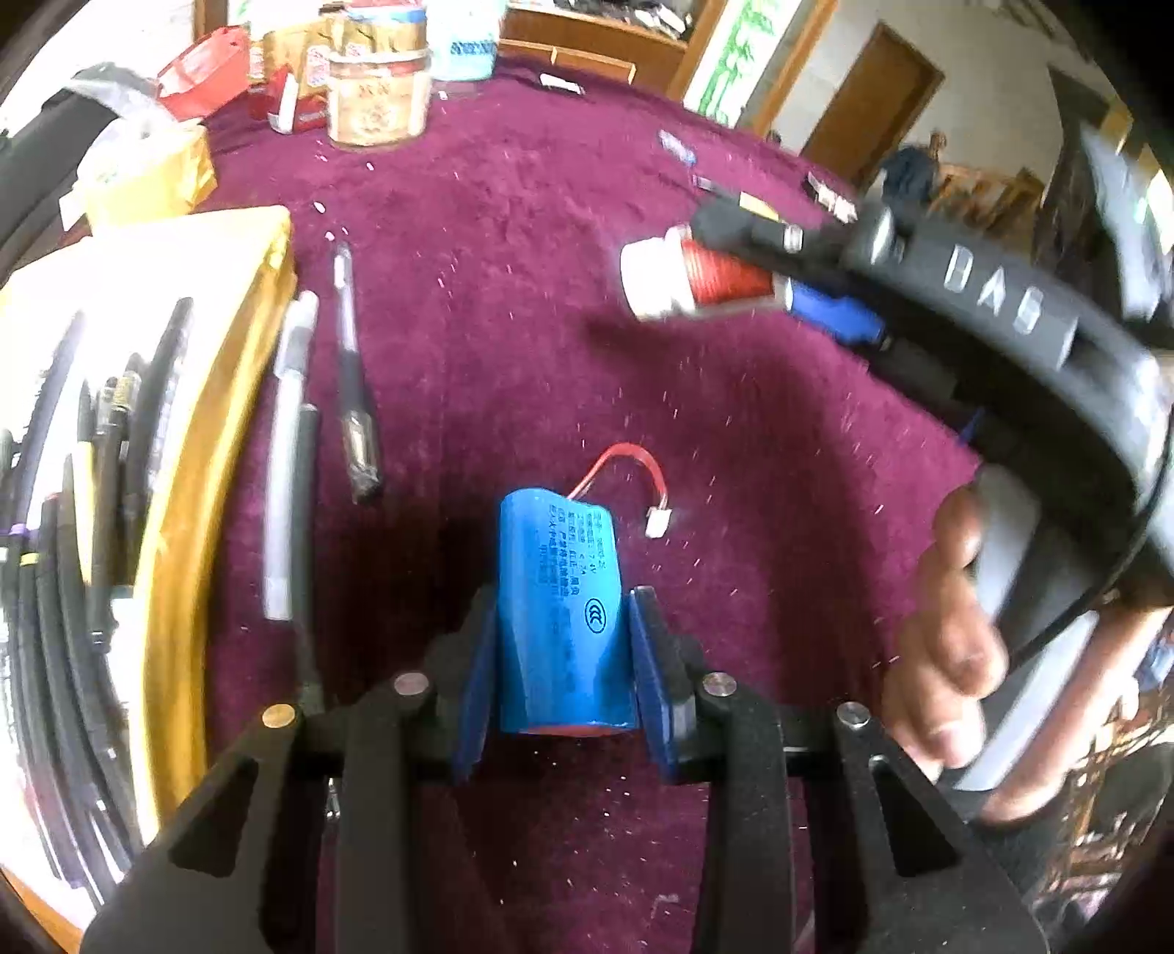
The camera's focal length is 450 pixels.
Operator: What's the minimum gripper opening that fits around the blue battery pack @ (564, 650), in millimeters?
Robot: 31
